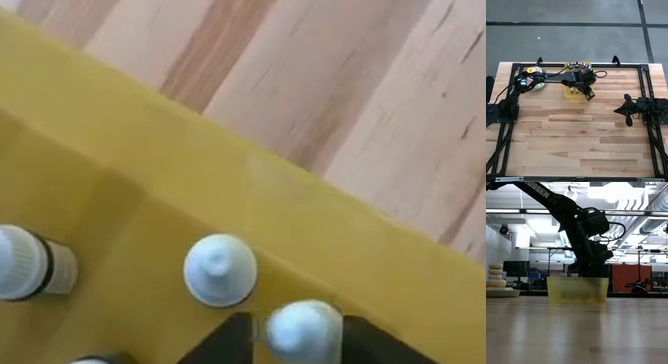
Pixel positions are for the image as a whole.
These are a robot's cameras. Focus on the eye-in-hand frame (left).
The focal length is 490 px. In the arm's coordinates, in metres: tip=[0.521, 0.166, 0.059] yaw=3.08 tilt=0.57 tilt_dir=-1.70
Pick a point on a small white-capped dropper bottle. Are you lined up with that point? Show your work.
Small white-capped dropper bottle: at (302, 337)
Where the gripper would land: (301, 342)
Error right in the picture ≈ 0.000 m
Error up in the picture ≈ 0.001 m
Picture right, in the arm's axes = (cos(yaw), sin(yaw)) = (cos(3.08), sin(3.08)) = (-0.998, 0.062)
Picture up, in the arm's axes = (-sin(yaw), cos(yaw)) = (-0.062, -0.998)
Move = error right × picture right + error up × picture up = 0.000 × (-0.998, 0.062) + 0.001 × (-0.062, -0.998) = (0.000, -0.001) m
New position = tip + move = (0.521, 0.166) + (0.000, -0.001) = (0.521, 0.165) m
Distance to move = √(0.000² + (-0.001)²) = 0.001 m
Lined up (within 0.02 m)? 0.001 < 0.02, so yes
